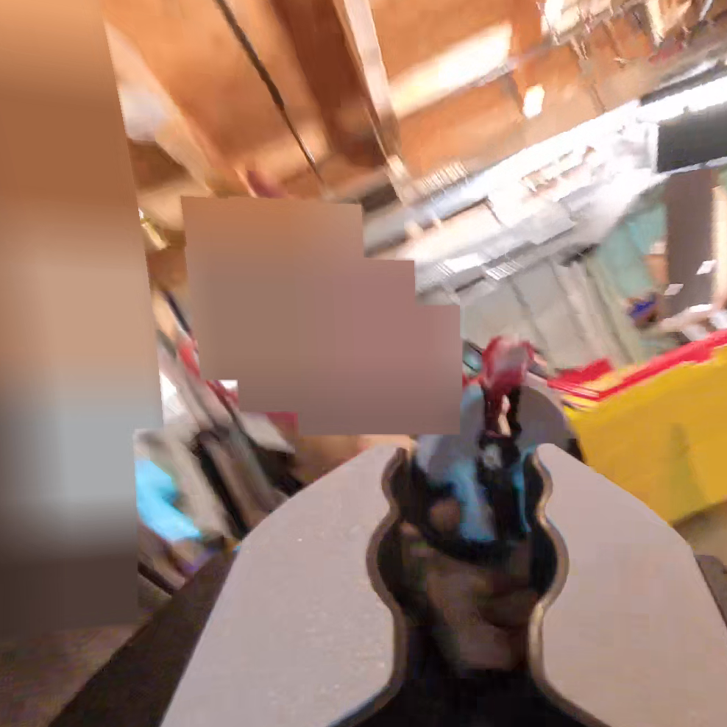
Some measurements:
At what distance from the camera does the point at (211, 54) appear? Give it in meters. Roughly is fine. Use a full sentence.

Looking through the camera, the point at (211, 54) is about 4.1 meters away.

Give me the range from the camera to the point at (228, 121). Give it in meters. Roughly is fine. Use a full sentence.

The point at (228, 121) sits 4.7 meters from the camera.

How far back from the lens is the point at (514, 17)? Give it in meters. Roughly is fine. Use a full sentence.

The range from the camera to the point at (514, 17) is 4.8 meters.

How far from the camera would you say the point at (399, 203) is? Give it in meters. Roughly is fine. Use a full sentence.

Looking through the camera, the point at (399, 203) is about 4.9 meters away.

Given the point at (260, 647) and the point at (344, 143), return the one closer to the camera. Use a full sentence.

Of the point at (260, 647) and the point at (344, 143), the one in front from the camera's view is the point at (260, 647).

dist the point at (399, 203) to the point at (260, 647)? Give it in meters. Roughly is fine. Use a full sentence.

Measured in 3D, the distance from the point at (399, 203) to the point at (260, 647) is 5.0 meters.

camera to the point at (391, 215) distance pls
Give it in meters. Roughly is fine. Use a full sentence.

Seen from the camera, the point at (391, 215) lies at a depth of 5.0 meters.

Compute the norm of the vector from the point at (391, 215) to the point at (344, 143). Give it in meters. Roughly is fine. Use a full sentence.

The distance of the point at (391, 215) from the point at (344, 143) is about 0.8 meters.

